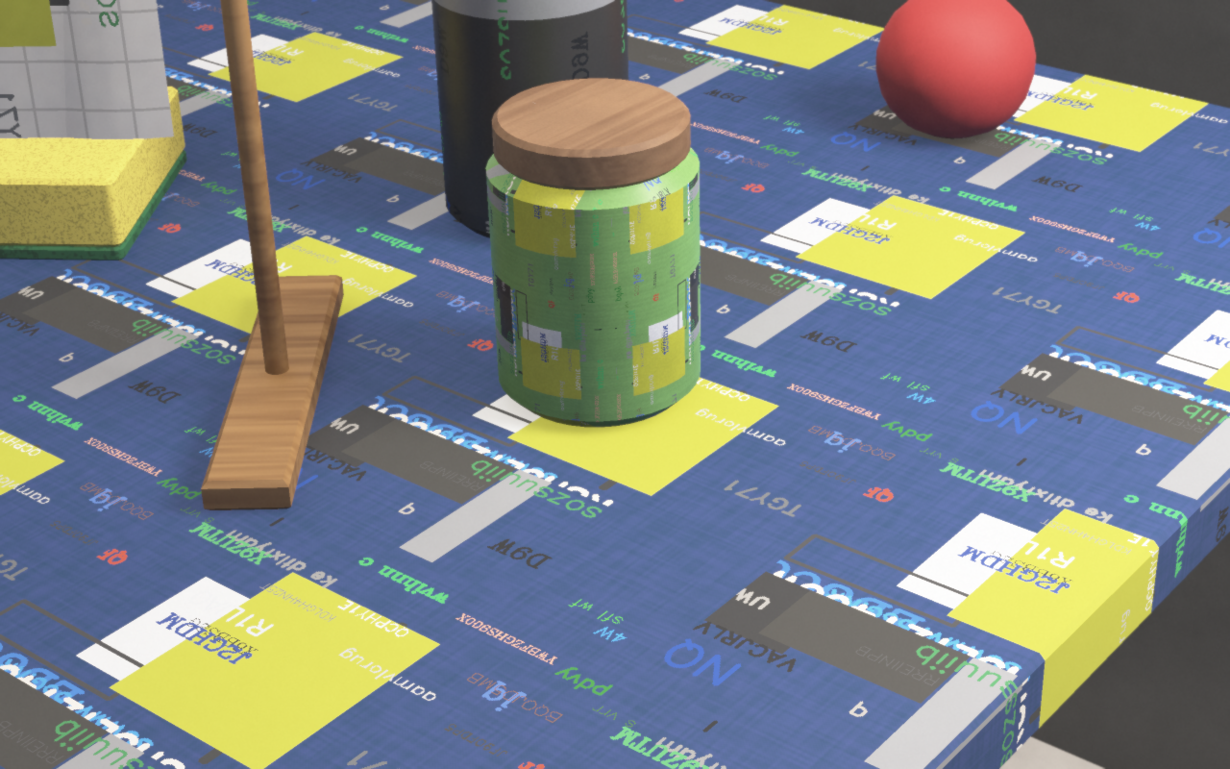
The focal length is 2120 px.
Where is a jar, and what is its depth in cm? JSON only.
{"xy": [595, 251], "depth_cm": 72.9}
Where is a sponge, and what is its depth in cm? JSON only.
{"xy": [84, 192], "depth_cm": 88.6}
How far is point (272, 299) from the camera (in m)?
0.771
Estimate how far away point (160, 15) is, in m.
1.172
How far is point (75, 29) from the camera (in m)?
0.708
